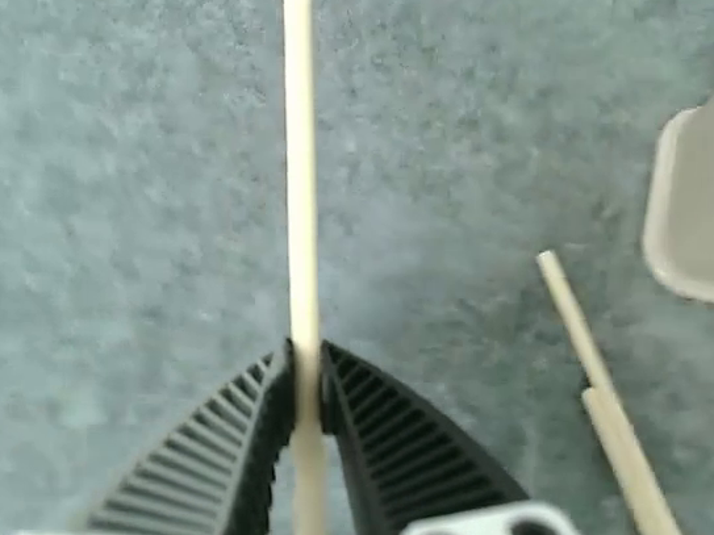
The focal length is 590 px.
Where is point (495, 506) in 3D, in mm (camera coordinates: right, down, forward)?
(19, 33, 81)

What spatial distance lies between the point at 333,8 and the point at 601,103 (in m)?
0.108

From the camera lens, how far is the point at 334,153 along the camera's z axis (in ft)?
0.718

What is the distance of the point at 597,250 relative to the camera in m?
0.207

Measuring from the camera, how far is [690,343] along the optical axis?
0.198m

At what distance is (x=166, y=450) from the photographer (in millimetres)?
92

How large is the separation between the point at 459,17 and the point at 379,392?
173 mm

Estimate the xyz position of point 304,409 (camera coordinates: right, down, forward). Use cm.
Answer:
(-1.1, 3.0, 12.6)

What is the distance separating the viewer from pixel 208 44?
0.757 feet

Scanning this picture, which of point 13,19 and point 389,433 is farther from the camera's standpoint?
point 13,19

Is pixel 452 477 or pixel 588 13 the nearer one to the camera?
pixel 452 477

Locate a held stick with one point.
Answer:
(295, 138)

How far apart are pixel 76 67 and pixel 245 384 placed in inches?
7.02

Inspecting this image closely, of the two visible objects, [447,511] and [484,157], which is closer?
[447,511]

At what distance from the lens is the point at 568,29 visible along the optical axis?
0.741 feet

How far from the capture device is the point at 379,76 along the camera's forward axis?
22.5 centimetres

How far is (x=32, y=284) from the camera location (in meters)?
0.212

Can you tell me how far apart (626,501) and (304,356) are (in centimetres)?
12.6
